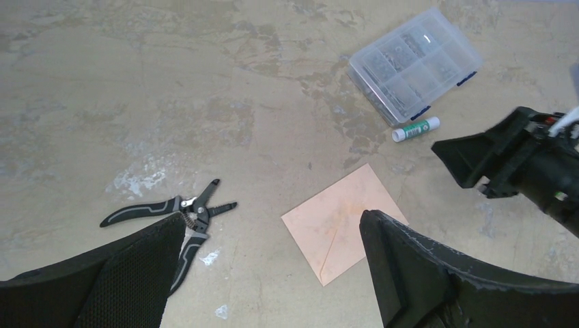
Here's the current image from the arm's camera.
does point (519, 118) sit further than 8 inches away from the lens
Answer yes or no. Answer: Yes.
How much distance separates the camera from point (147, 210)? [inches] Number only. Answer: 15.4
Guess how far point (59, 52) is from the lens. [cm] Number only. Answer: 44.1
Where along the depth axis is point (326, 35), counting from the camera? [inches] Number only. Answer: 20.3
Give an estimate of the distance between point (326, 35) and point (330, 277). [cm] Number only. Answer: 40.0
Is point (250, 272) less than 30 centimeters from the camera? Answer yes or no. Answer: No.
